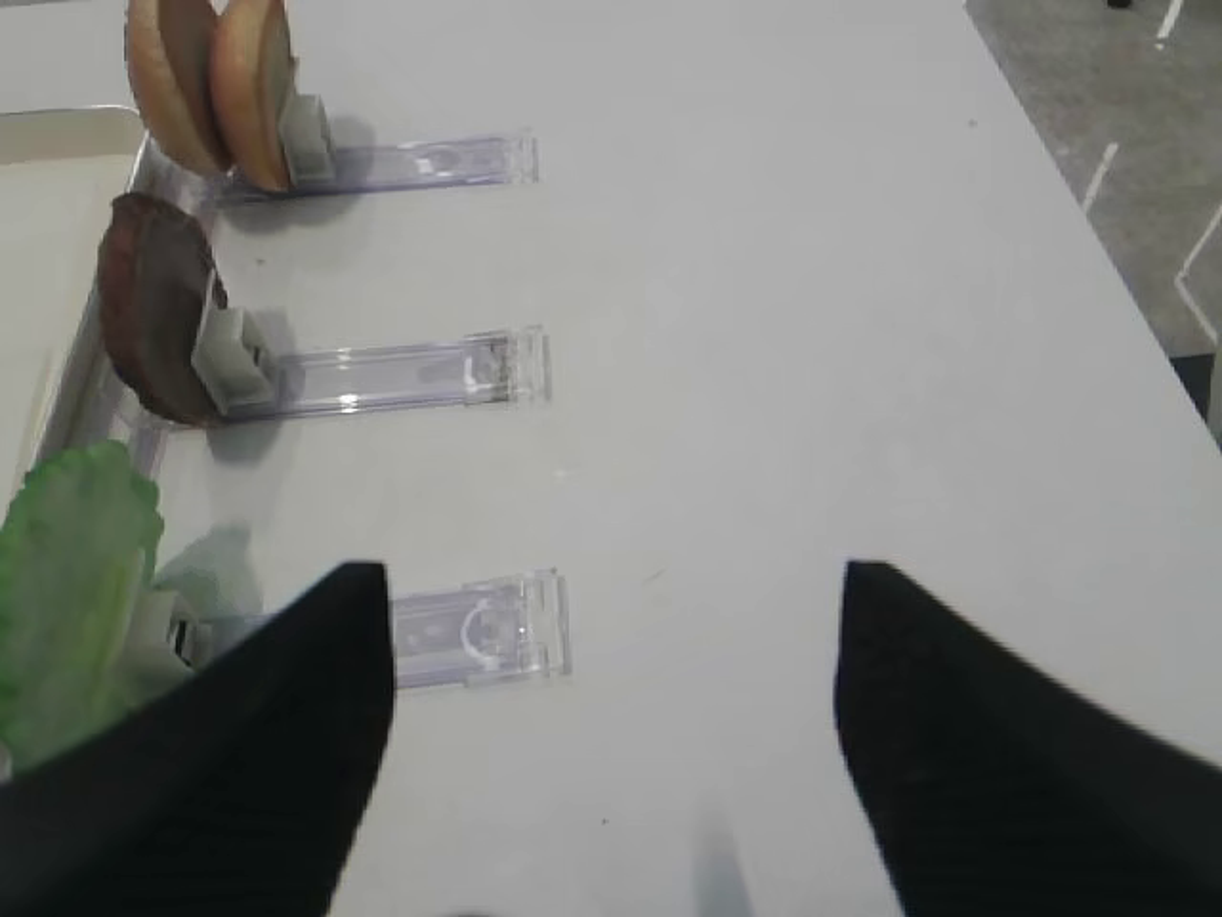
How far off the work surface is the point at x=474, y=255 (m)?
0.000 meters
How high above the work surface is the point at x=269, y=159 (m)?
0.040 meters
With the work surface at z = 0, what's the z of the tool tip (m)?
0.203 meters
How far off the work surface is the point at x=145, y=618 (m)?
0.045 meters
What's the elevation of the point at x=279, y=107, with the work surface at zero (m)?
0.053 meters
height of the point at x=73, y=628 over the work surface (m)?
0.068 meters
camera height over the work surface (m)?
0.316 meters
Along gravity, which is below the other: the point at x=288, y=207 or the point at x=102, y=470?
the point at x=288, y=207
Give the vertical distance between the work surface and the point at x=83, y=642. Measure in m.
0.062 meters
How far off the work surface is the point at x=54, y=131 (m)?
0.016 meters
